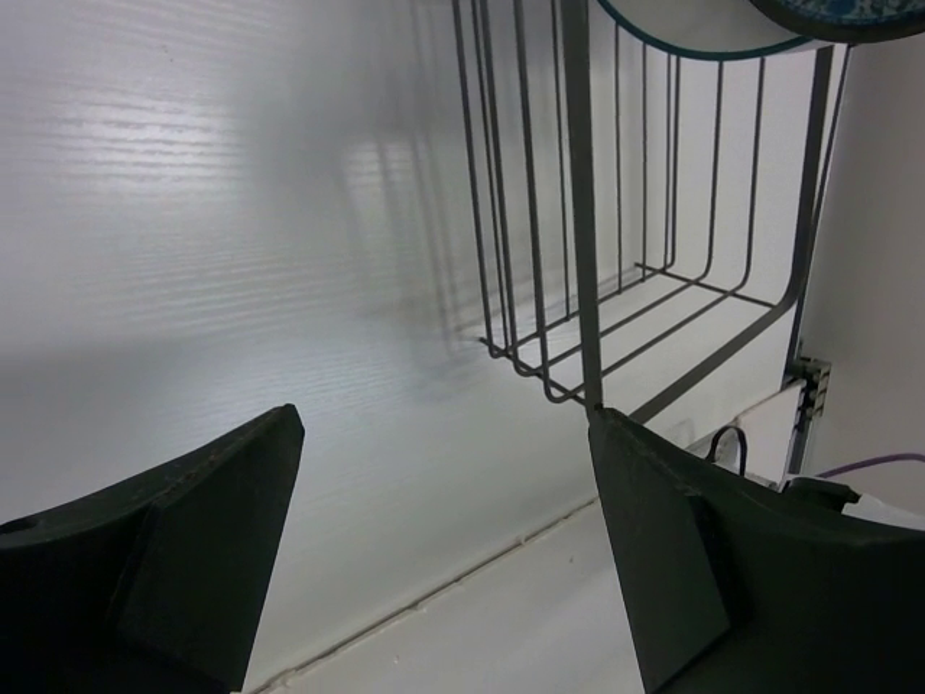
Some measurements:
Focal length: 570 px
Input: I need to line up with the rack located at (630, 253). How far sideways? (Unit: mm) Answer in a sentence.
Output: Centering the tool tip on the rack located at (630, 253) calls for a sideways translation of 136 mm to the right.
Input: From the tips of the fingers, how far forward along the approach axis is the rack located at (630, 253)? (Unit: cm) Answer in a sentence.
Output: For the fingertips to be even with the rack located at (630, 253), the arm must advance 25.6 cm.
